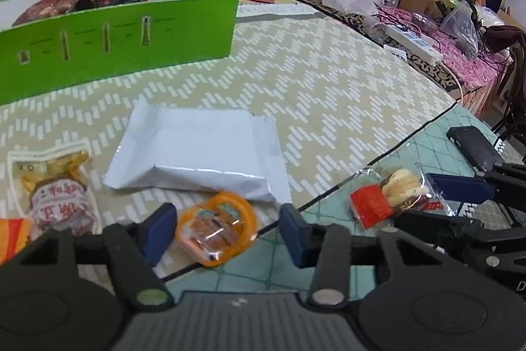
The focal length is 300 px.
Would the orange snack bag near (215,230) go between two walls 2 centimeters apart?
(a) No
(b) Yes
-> (a) No
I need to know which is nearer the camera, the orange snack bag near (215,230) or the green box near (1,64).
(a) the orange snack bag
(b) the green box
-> (a) the orange snack bag
